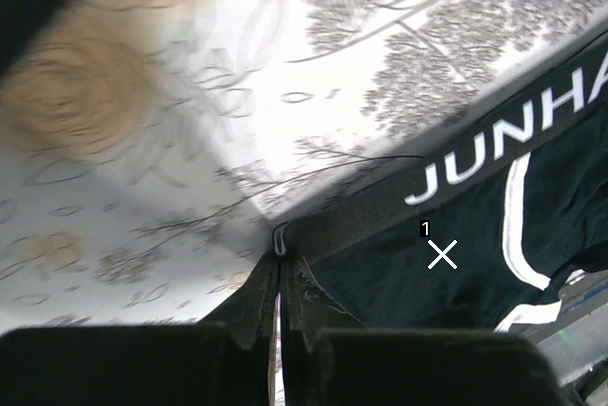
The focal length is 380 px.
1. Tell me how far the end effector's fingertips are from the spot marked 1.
8.4 cm
